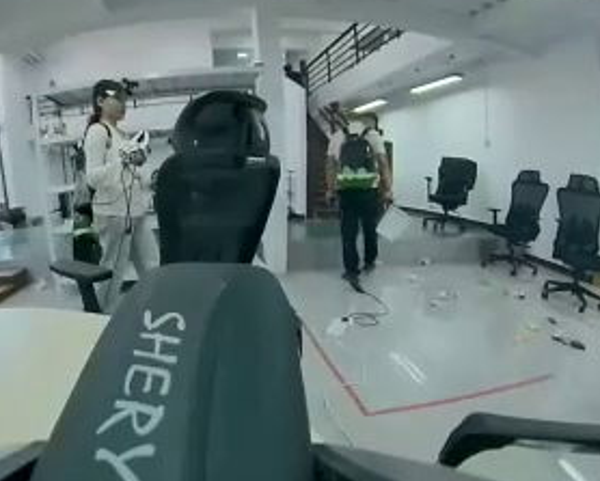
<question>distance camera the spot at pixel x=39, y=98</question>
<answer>207.7 cm</answer>
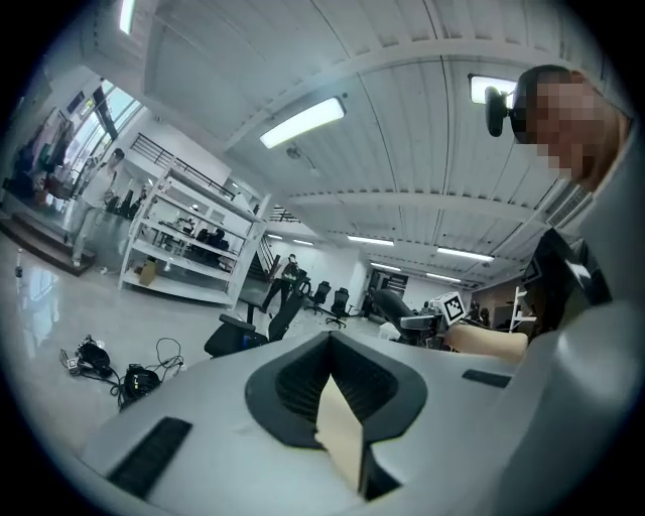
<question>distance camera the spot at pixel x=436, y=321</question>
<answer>31.2 cm</answer>
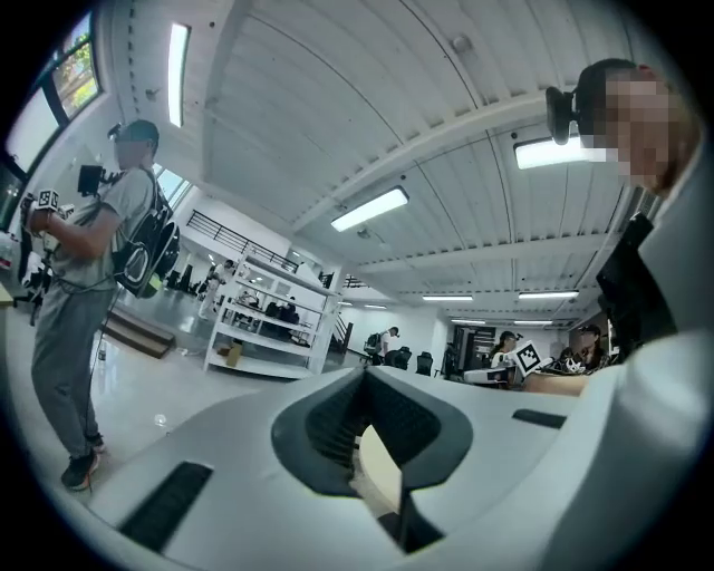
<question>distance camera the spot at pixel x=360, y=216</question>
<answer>194.2 cm</answer>
